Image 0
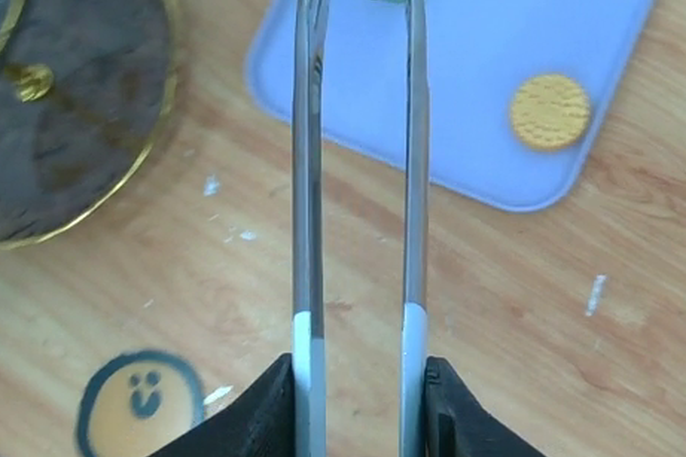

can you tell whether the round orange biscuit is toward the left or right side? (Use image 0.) Right
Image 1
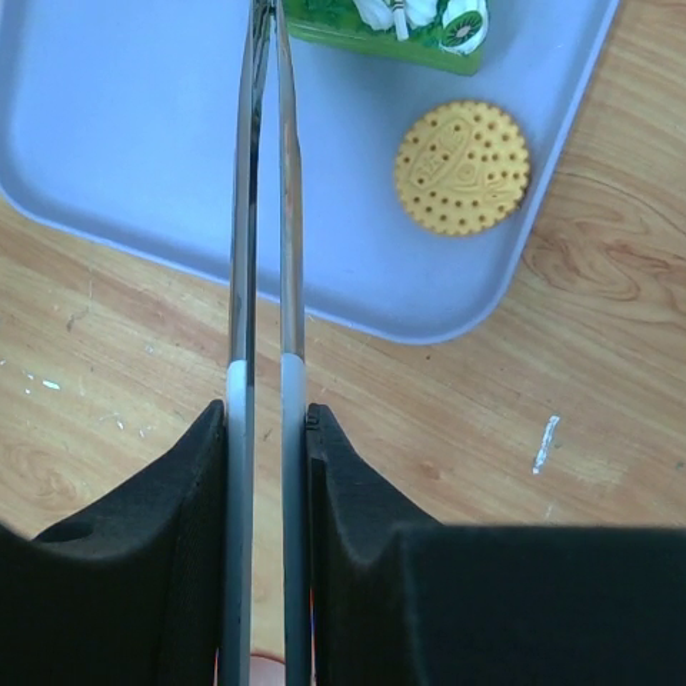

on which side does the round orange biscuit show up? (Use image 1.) Right
